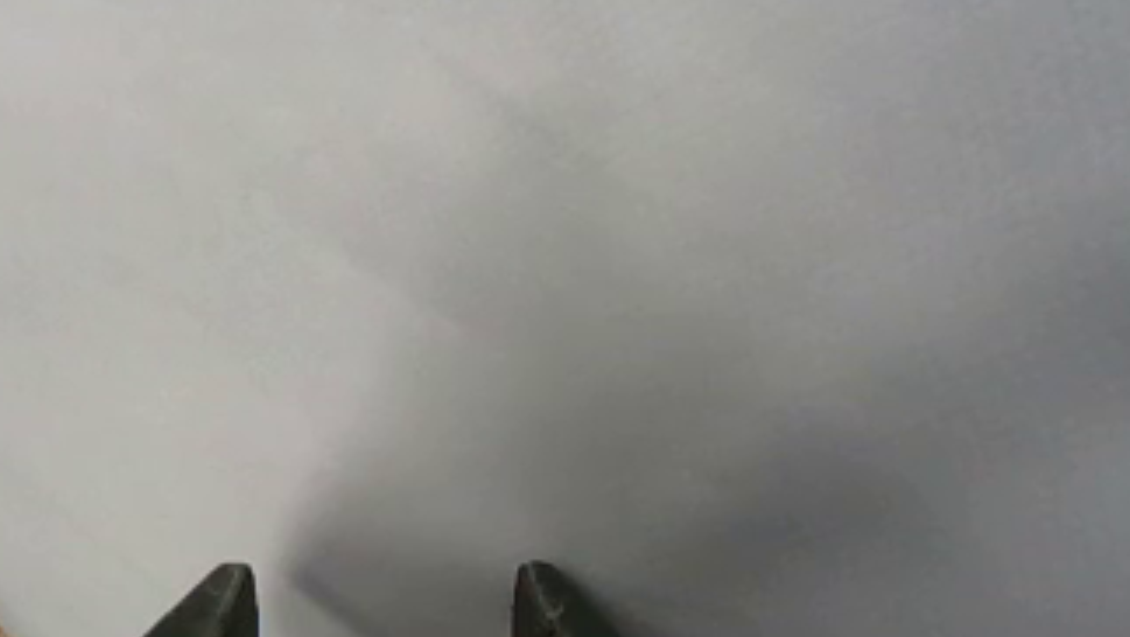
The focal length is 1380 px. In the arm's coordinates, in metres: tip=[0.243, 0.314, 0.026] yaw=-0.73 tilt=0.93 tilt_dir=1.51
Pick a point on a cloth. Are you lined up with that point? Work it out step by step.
Cloth: pixel (795, 103)
Where the gripper would land if lowered vertically: (427, 578)
Error right in the picture ≈ 0.040 m
Error up in the picture ≈ 0.052 m
Picture right, in the arm's axes = (cos(yaw), sin(yaw)) = (cos(-0.73), sin(-0.73)) = (0.745, -0.667)
Picture up, in the arm's axes = (-sin(yaw), cos(yaw)) = (0.667, 0.745)
Move = error right × picture right + error up × picture up = 0.040 × (0.745, -0.667) + 0.052 × (0.667, 0.745) = (0.064, 0.012) m
New position = tip + move = (0.243, 0.314) + (0.064, 0.012) = (0.307, 0.326) m
Length of the move = √(0.064² + 0.012²) = 0.065 m
Lined up (within 0.02 m)? 0.065 ≥ 0.02, so no
